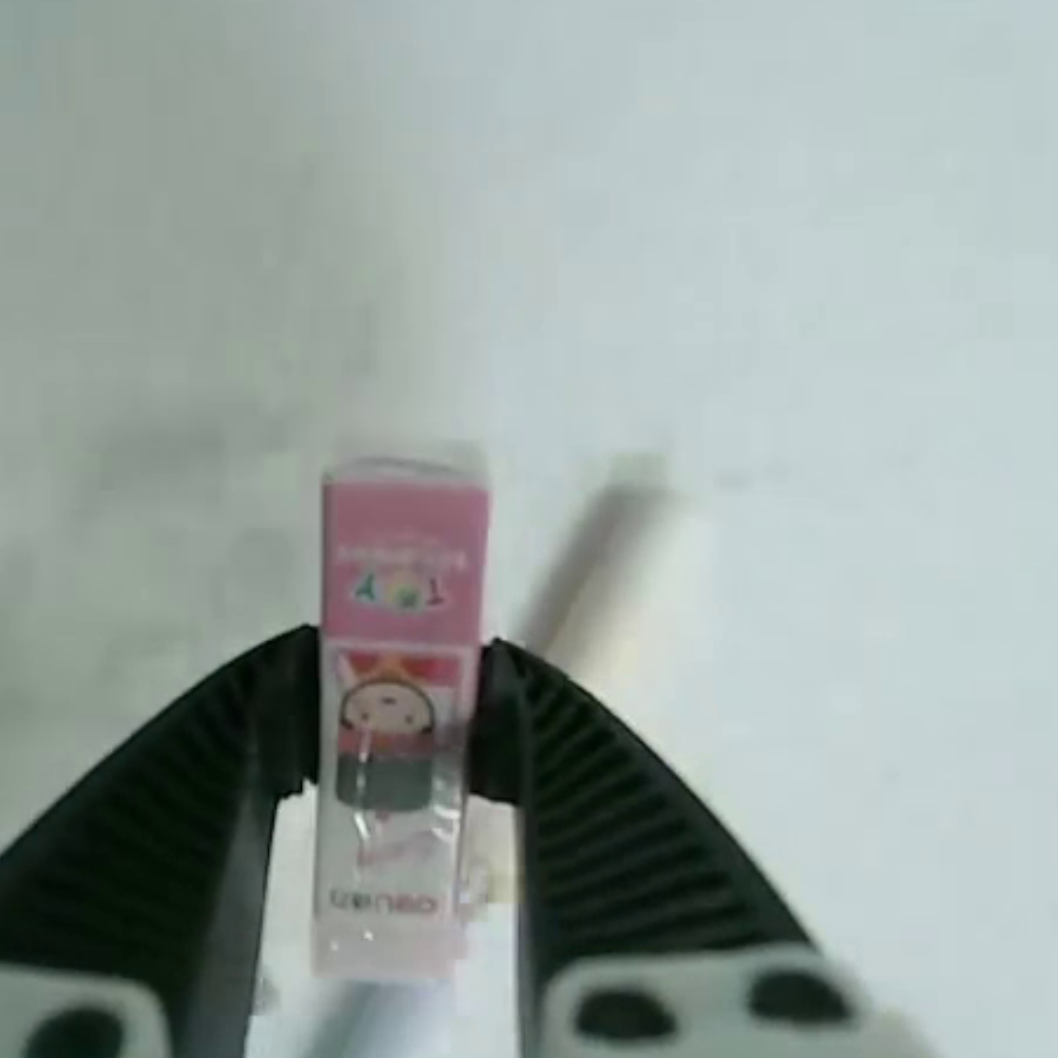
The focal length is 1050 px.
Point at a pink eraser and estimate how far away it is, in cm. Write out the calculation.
Location: (404, 521)
Endpoints: (323, 718), (468, 722)
Span in pixels = sqrt((468 - 323)^2 + (722 - 718)^2) = 145 px
Actual span ≈ 1.8 cm
Distance = focal length * actual span / span in pixels = 1050 * 1.8 / 145 = 13.0 cm
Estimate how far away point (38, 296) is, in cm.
16.7
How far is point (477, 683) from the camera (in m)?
0.131
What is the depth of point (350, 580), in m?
0.124
